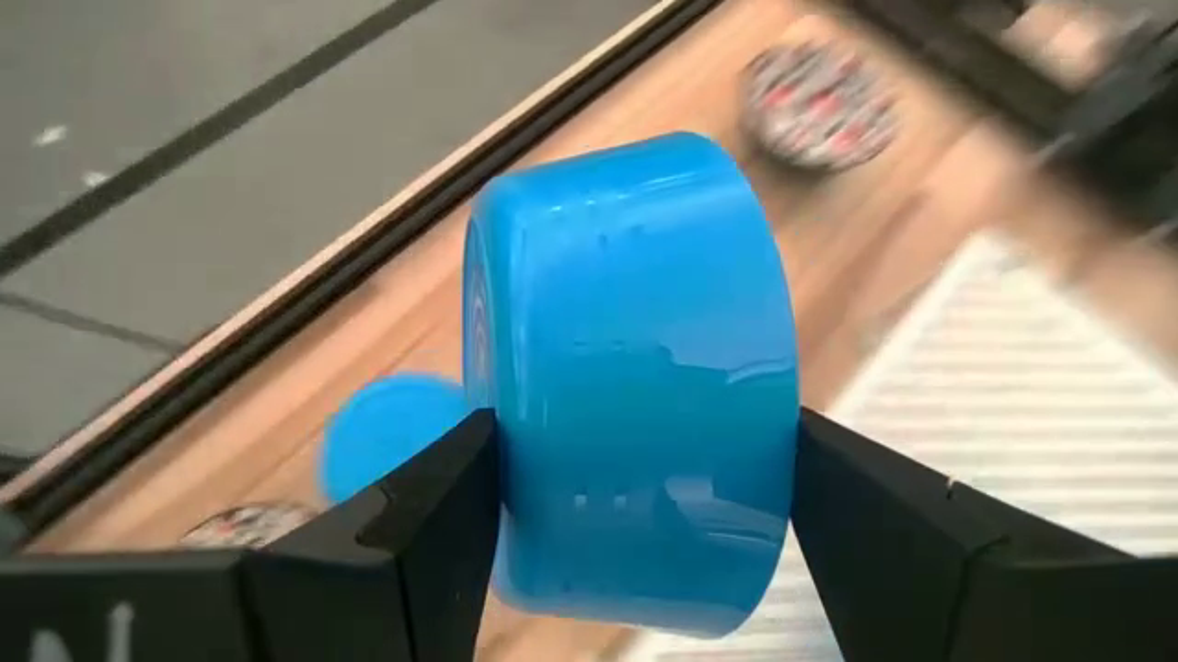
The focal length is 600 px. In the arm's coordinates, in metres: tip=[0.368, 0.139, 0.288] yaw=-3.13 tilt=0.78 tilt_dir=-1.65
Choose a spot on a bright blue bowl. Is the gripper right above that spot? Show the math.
Bright blue bowl: at (635, 370)
Going straight down, the gripper lands at: (649, 440)
Error right in the picture ~ -0.005 m
Error up in the picture ~ 0.006 m
Picture right, in the arm's axes = (cos(yaw), sin(yaw)) = (cos(-3.13), sin(-3.13)) = (-1.000, -0.012)
Picture up, in the arm's axes = (-sin(yaw), cos(yaw)) = (0.012, -1.000)
Move = error right * picture right + error up * picture up = -0.005 * (-1.000, -0.012) + 0.006 * (0.012, -1.000) = (0.005, -0.006) m
New position = tip + move = (0.368, 0.139) + (0.005, -0.006) = (0.373, 0.133) m
Distance to move = sqrt(0.005**2 + (-0.006)**2) = 0.008 m
Lined up (within 0.02 m)? 0.008 < 0.02, so yes
